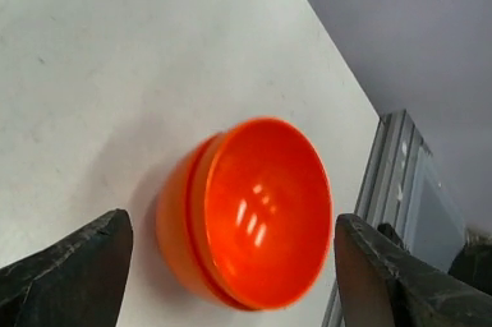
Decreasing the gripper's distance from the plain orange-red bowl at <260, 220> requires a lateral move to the right.
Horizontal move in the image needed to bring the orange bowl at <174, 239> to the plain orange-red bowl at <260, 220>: right.
